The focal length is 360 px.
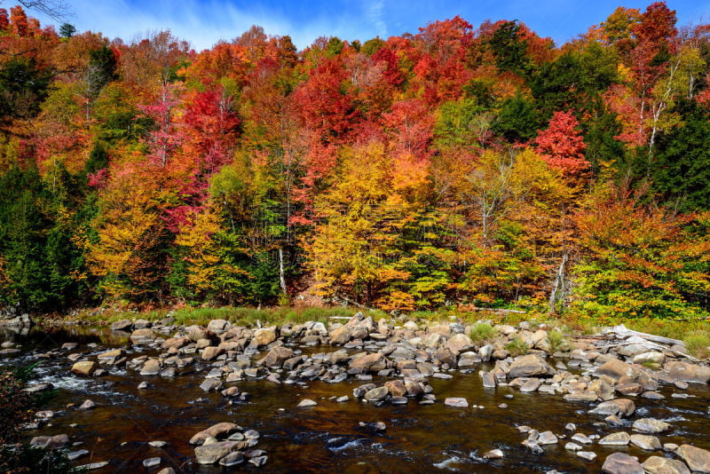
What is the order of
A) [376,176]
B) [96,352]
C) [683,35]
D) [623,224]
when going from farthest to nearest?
1. [683,35]
2. [376,176]
3. [623,224]
4. [96,352]

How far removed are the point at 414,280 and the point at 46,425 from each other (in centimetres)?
1819

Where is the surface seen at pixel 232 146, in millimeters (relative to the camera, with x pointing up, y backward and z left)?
(8496, -34031, 11396)

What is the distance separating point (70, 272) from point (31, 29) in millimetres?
53450

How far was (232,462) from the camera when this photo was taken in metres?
6.80

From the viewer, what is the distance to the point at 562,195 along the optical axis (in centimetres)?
2306

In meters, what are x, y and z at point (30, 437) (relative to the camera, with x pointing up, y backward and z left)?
(-4.20, -7.65, 6.81)

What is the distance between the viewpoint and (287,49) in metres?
60.1

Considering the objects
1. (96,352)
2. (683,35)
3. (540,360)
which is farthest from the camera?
(683,35)

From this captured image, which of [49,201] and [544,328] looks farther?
[49,201]

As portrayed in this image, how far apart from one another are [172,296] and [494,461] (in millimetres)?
25823

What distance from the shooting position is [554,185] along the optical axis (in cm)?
2267

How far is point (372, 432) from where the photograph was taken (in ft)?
26.5

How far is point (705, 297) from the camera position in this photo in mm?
18438

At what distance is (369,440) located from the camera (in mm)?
7730

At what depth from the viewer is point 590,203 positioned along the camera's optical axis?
2061 centimetres

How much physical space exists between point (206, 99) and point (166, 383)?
33.8 meters

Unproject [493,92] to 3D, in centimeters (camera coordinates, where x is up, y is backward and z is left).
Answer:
(1441, -3641, -1379)

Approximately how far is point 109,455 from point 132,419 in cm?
173

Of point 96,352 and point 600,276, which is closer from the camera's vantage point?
point 96,352

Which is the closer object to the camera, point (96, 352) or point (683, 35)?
point (96, 352)

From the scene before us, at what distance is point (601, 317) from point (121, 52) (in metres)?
68.6

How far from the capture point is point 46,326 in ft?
72.6
